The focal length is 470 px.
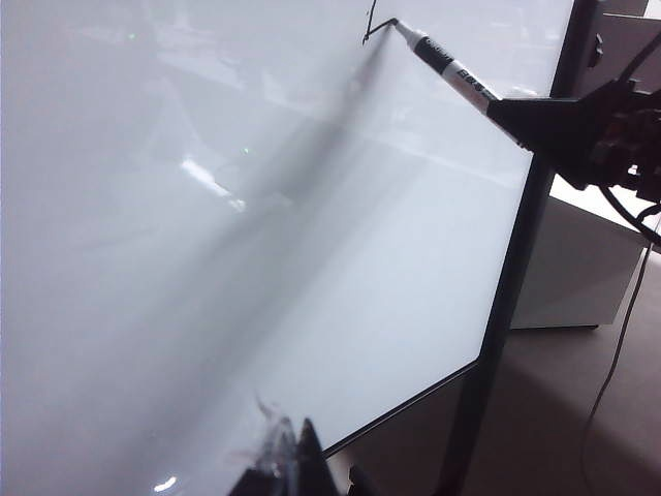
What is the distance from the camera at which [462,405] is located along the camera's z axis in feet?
2.673

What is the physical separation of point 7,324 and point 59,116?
0.410ft

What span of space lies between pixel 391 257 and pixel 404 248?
0.018 meters

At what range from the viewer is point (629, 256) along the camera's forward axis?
184.6 cm

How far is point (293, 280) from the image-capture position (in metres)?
0.402

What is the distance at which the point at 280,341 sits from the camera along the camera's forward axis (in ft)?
1.392

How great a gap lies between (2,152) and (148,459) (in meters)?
0.268

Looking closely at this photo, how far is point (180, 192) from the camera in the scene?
0.302 metres

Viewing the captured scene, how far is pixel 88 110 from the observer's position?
9.77 inches

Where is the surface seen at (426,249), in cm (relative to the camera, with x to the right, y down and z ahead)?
(9.4, 0.0, 50.6)

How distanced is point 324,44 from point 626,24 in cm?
135.2

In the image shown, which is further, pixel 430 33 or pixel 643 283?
pixel 643 283

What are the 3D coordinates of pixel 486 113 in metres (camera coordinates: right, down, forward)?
(0.097, -0.090, 0.310)

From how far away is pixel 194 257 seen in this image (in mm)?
330

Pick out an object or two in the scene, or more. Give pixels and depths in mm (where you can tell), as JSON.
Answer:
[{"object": "hanging dark cable", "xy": [620, 342]}, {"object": "white cabinet", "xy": [579, 259], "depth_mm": 1798}, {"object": "pen", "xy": [454, 70], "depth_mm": 320}]

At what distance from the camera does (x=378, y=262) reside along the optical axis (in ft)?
1.522

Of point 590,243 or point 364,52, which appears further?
point 590,243

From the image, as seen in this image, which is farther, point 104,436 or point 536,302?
point 536,302
